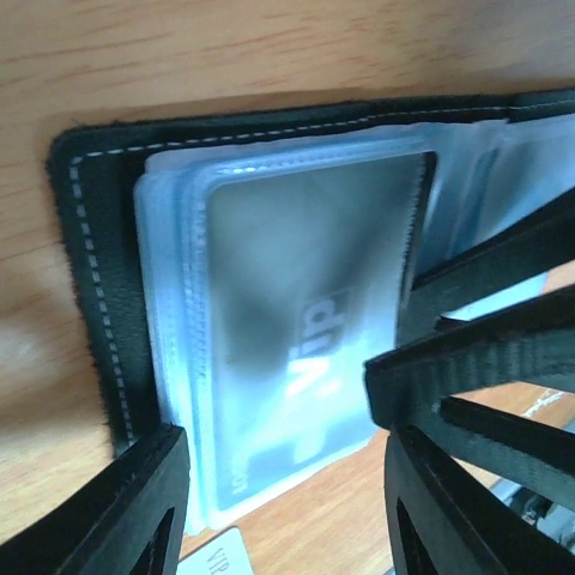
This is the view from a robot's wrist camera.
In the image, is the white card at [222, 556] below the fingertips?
yes

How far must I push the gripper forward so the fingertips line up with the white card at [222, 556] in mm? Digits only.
27

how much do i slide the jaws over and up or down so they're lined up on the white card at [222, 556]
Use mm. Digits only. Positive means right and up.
(-21, -75)

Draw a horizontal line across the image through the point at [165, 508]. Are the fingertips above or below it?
above

